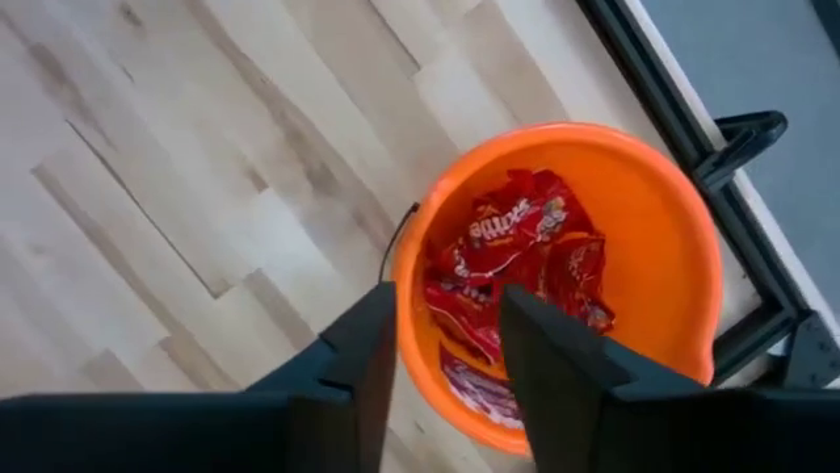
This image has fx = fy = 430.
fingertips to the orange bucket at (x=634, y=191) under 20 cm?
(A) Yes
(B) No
A
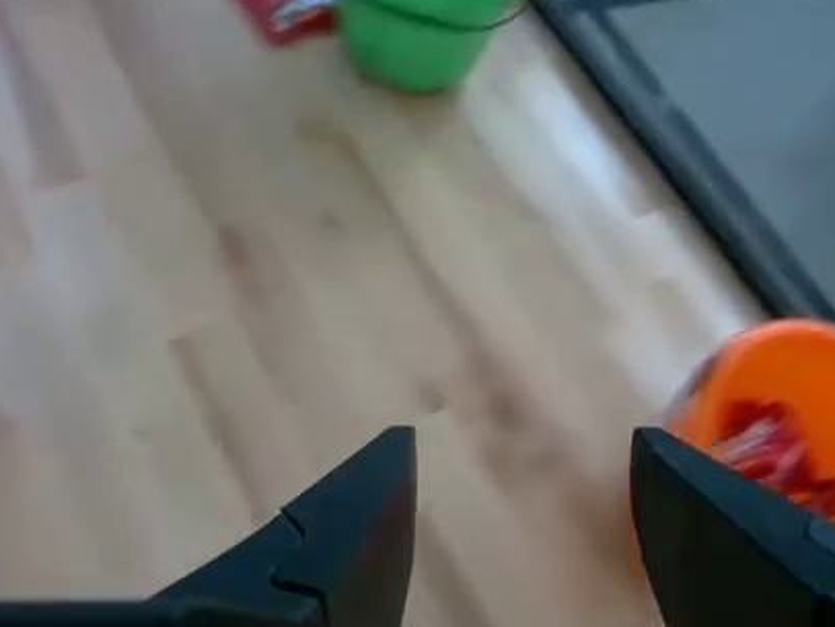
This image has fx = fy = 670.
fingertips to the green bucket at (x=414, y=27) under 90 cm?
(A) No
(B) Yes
B
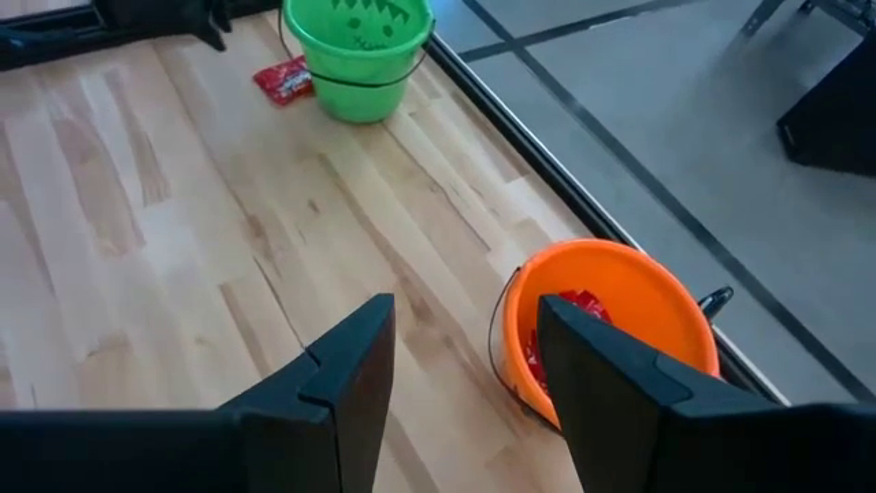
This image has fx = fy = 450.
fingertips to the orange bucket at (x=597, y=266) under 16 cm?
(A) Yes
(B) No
B
